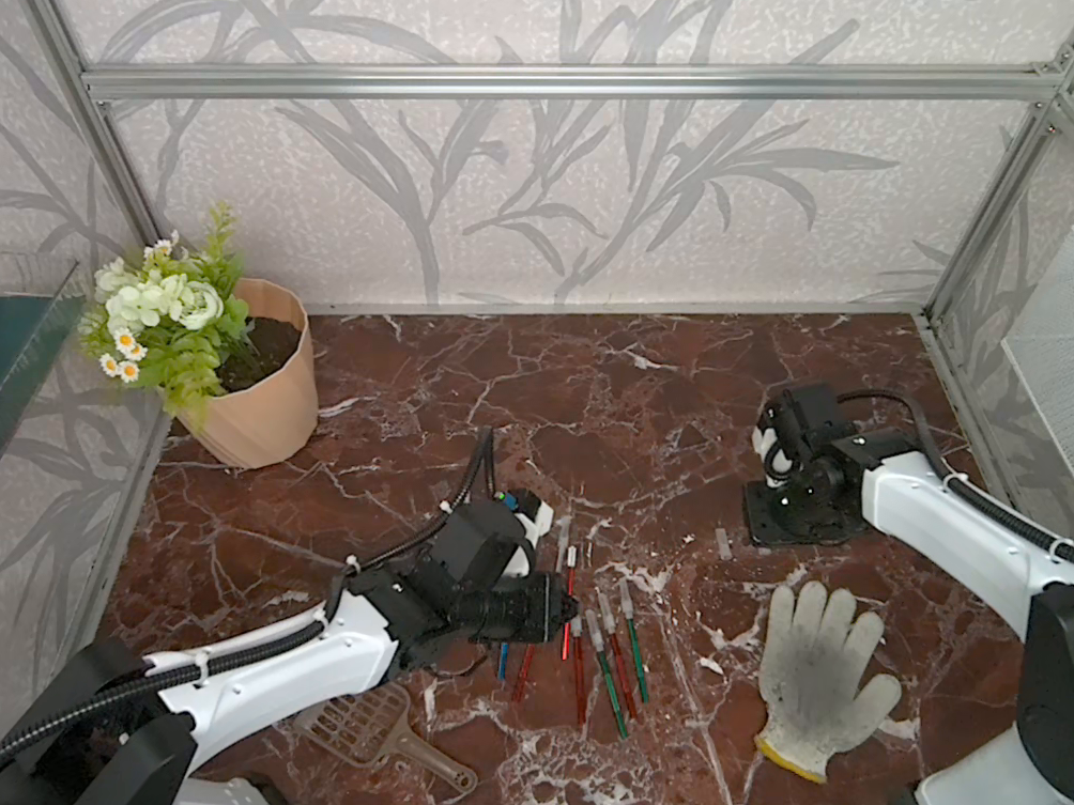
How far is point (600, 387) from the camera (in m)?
1.135
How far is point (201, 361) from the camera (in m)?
0.816
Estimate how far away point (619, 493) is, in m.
1.026
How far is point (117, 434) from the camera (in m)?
1.087
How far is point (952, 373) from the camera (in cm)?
121.1
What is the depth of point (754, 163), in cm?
107.5
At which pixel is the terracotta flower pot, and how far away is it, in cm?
(265, 412), 91.8 cm
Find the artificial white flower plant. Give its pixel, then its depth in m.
(169, 318), 0.804 m
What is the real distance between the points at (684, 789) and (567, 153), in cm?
78.1
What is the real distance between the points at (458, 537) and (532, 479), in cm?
38.3
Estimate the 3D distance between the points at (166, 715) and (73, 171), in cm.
78.7
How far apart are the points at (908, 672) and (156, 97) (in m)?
1.128
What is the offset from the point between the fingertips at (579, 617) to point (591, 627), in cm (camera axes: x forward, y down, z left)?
7.9, 3.5, -1.9
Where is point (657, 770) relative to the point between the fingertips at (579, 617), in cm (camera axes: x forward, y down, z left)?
-1.2, 15.4, -8.0
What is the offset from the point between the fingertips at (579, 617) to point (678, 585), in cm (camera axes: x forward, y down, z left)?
12.1, -0.2, -12.7
